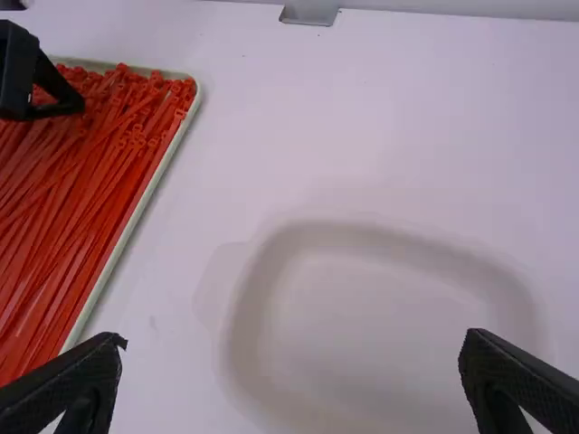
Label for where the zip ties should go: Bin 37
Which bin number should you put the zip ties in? The zip ties should go in bin 37.
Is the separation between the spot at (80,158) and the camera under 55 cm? Yes
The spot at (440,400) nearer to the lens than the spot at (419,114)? Yes
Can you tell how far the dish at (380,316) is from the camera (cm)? The depth is 25.1 cm.
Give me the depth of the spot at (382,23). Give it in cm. The spot at (382,23) sits about 37.8 cm away.
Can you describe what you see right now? I see a tray full of red zip ties on the left and an empty, blurry off-white dish-like object on a white surface, with black gripper parts at the edges.
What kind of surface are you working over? I'm working over a plain, smooth white surface.
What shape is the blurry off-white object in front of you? It is roughly a rectangle with rounded corners.
